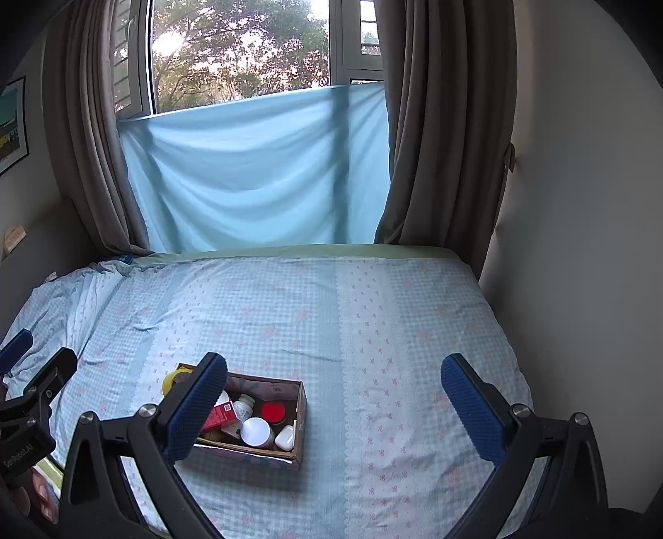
**farther from camera: the spot at (292, 135) than the spot at (287, 242)? (Y/N)**
N

**Is the distance from the camera to the spot at (507, 231) greater than the distance to the spot at (472, 335)? (Y/N)**
Y

**The spot at (464, 417) is how far from the camera, in centimeters? Roughly is fine. Leave out the unit.**
8

**Please determine whether the spot at (492, 169) is closer to the camera than the spot at (329, 187). (Y/N)**
Y

**Let me check the distance from the spot at (292, 135) to the spot at (287, 242). [centimeters] Roughly is fine. Leave out the unit.**
52

**Distance from the spot at (492, 169) to the spot at (507, 231), in centimeters? Roughly is fine. Leave out the unit.**
24

**Give the 3D distance separating the spot at (329, 187) and the spot at (472, 335). [centimeters] Roughly is fine. Leave out the unit.**
81

